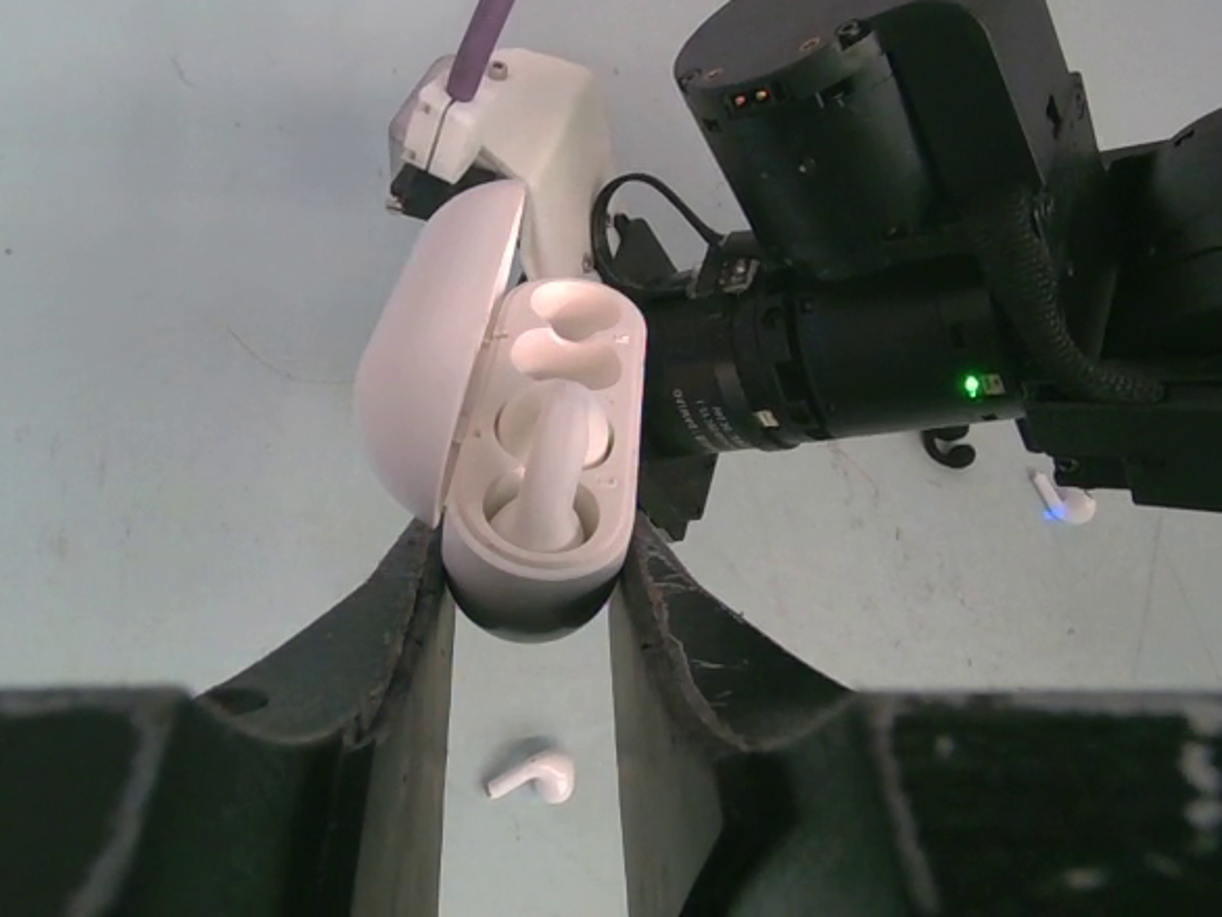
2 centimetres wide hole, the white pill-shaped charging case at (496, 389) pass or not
Nope
